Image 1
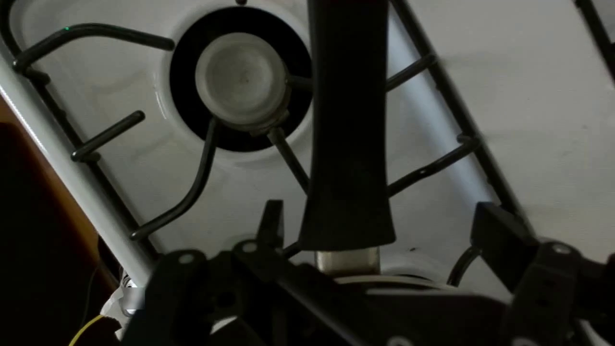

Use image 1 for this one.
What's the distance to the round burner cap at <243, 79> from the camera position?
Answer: approx. 9.5 in
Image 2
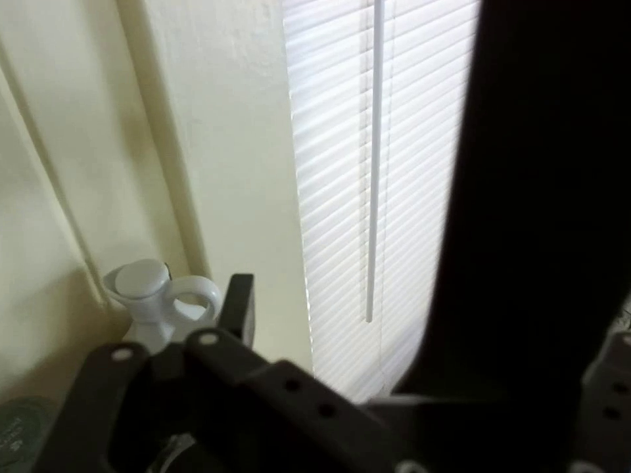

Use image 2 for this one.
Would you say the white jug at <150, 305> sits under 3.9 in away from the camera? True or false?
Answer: false
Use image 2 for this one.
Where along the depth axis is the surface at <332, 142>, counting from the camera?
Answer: approx. 20.2 in
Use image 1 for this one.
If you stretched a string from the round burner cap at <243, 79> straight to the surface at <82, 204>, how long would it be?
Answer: approx. 5.3 in
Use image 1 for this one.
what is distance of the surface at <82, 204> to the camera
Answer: approx. 9.2 in
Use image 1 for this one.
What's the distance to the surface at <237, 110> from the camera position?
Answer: approx. 9.4 in
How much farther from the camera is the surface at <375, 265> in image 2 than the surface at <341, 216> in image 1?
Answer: 21.2 in
